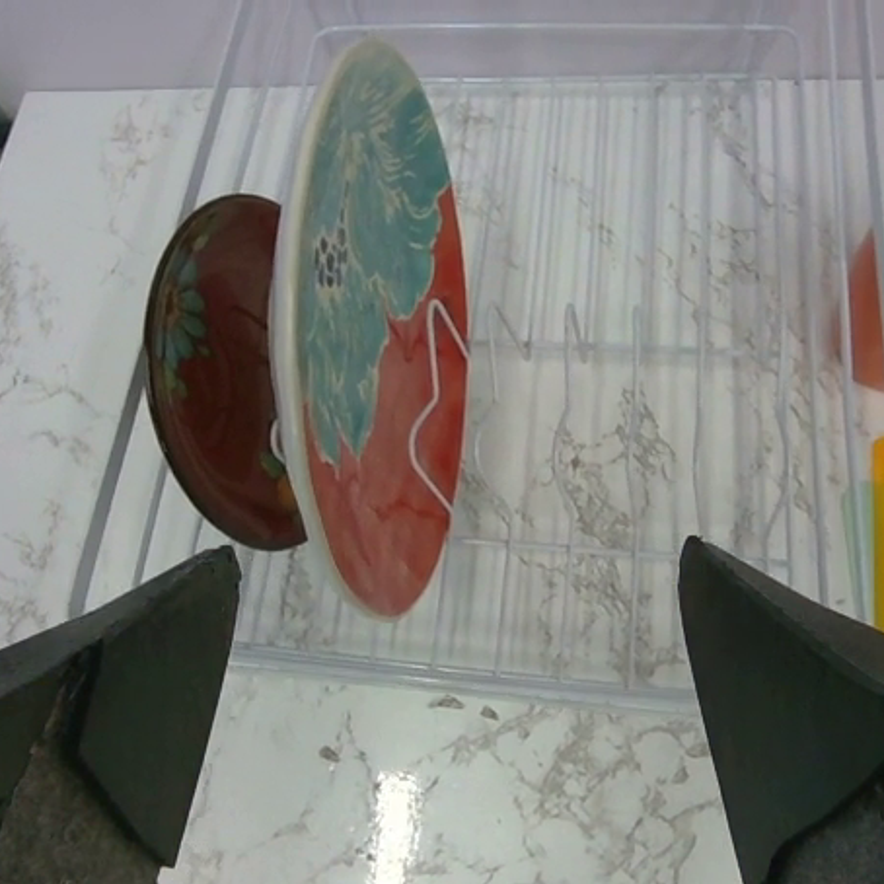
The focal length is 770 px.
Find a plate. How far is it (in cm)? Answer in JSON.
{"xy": [368, 257], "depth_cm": 30.5}
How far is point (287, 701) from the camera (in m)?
0.38
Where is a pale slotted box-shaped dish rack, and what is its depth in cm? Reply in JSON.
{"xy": [641, 176], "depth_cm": 46.4}
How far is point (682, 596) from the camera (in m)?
0.15
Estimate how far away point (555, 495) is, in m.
0.40
